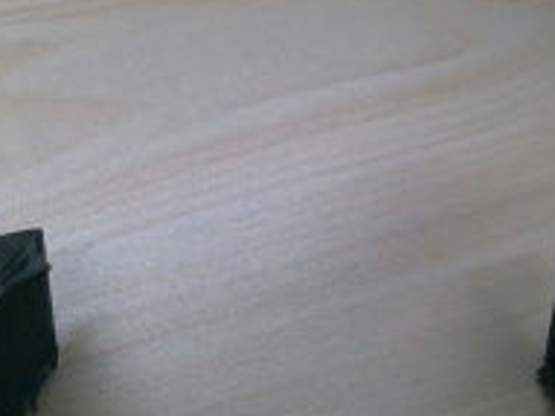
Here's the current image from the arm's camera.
(1) How far back from the lens is the bench near (216, 77)?
Solution: approx. 13.4 cm
(2) how far between the spot at (196, 277) and the bench near (216, 77)
Solution: approx. 4.7 cm
(3) For this image, determine the depth of the spot at (39, 120).
Solution: approx. 12.6 cm
(4) Tell me whether the spot at (341, 411) is closer to the camera than the spot at (541, 219).
Solution: yes
